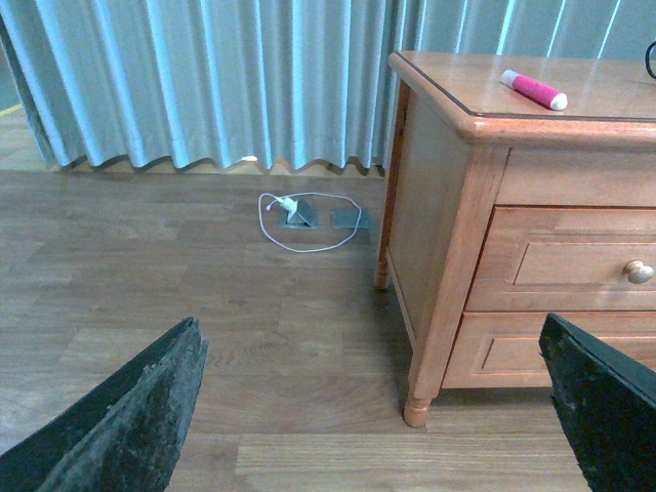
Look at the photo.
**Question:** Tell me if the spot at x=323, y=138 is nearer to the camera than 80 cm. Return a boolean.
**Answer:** false

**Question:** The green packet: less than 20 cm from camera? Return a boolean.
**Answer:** I don't see the green packet anywhere in the frame.

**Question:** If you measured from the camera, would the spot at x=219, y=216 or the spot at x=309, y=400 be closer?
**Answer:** the spot at x=309, y=400

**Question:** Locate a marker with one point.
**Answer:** x=533, y=90

